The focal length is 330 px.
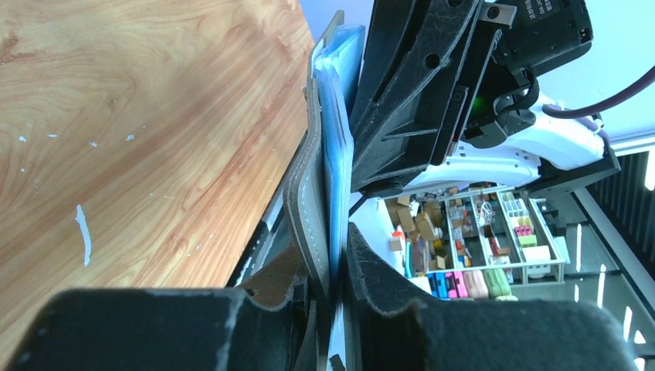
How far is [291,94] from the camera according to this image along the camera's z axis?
485 mm

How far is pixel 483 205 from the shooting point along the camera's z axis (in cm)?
500.2

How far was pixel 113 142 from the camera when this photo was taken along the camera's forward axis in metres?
0.21

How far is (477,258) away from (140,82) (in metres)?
4.67

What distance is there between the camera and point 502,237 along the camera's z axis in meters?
4.53

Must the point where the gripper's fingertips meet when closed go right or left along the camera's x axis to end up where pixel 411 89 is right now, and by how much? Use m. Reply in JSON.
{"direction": "right", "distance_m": 0.040}

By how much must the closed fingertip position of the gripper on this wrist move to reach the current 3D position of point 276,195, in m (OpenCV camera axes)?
(-0.066, -0.010, 0.242)

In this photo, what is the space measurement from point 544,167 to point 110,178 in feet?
1.59

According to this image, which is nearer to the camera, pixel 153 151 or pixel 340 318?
pixel 340 318

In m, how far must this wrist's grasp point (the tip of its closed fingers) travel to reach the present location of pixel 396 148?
0.07

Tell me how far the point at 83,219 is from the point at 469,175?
41.9 cm

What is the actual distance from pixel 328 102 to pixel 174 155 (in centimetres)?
19.3

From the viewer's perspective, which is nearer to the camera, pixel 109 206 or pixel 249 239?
pixel 109 206

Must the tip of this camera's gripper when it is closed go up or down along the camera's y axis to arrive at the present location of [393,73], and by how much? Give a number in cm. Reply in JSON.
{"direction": "up", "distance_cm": 7.8}

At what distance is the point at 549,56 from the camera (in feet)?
0.77

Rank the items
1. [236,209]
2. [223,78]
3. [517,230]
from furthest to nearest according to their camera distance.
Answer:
[517,230], [223,78], [236,209]

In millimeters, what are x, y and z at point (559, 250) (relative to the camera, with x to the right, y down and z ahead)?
(2918, 799, 4269)

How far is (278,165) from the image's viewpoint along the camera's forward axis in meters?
0.41

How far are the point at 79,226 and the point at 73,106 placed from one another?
70 millimetres

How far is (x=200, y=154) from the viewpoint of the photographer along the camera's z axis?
0.28 m

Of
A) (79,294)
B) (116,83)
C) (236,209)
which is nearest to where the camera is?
(79,294)

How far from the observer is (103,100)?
0.21 metres

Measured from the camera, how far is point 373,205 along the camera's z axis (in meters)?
0.80

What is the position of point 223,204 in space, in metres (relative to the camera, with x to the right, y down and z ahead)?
(-0.099, 0.014, 0.300)

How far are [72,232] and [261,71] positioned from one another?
29.1 centimetres

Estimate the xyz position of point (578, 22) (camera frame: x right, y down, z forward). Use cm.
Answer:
(15.8, -10.8, 21.3)

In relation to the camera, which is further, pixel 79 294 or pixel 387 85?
pixel 387 85
